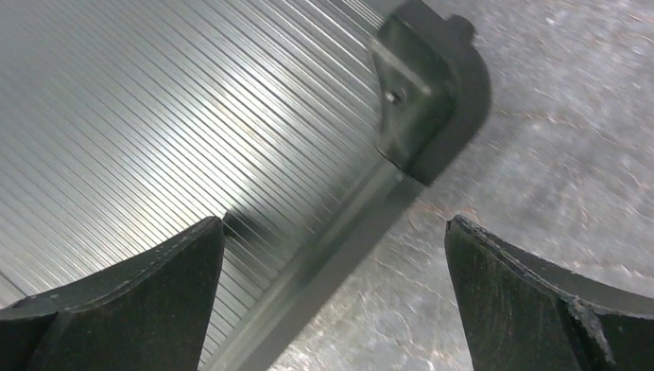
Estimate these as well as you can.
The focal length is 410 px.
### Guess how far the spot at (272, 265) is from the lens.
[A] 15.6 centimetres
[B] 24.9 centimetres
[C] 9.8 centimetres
[A] 15.6 centimetres

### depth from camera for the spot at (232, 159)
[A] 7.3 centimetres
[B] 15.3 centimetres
[B] 15.3 centimetres

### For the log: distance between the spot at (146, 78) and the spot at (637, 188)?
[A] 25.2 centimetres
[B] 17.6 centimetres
[A] 25.2 centimetres

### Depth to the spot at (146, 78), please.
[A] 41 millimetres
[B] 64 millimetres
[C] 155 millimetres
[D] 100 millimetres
[C] 155 millimetres

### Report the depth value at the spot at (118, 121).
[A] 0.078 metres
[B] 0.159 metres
[B] 0.159 metres

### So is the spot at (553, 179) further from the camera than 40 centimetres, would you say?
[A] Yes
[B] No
[B] No

